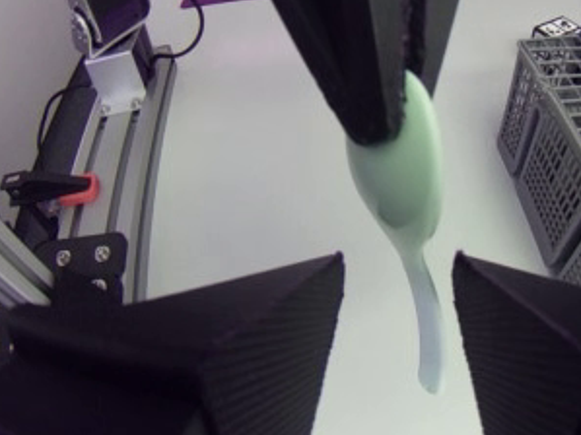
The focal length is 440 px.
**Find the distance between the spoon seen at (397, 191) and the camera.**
7.8cm

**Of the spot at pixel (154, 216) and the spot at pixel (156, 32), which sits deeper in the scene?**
the spot at pixel (156, 32)

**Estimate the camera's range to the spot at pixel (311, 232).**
37.2cm

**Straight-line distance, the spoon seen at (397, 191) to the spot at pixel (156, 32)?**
63.4cm

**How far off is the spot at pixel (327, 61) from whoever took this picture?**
6.9cm

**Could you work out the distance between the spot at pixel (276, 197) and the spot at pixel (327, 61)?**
33.0cm

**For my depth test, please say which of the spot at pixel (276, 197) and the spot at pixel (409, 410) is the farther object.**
the spot at pixel (276, 197)

